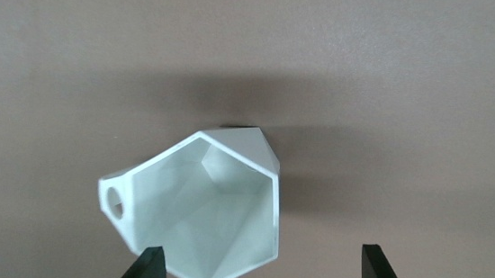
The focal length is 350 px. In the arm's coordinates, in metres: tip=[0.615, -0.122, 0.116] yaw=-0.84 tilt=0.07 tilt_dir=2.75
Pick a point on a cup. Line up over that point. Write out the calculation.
Cup: pixel (208, 210)
Going straight down, the gripper lands at: (268, 231)
Gap right in the picture ≈ -0.049 m
Gap up in the picture ≈ -0.011 m (as if seen from straight overhead; perspective puts the point's pixel above the landing spot)
Picture right, in the arm's axes = (cos(yaw), sin(yaw)) = (cos(-0.84), sin(-0.84)) = (0.667, -0.745)
Picture up, in the arm's axes = (-sin(yaw), cos(yaw)) = (0.745, 0.667)
Move = gap right × picture right + gap up × picture up = -0.049 × (0.667, -0.745) + (-0.011) × (0.745, 0.667) = (-0.041, 0.029) m
New position = tip + move = (0.615, -0.122) + (-0.041, 0.029) = (0.574, -0.093) m
Distance to move = √((-0.041)² + 0.029²) = 0.050 m
Lined up already (within 0.02 m)? 0.050 ≥ 0.02, so no
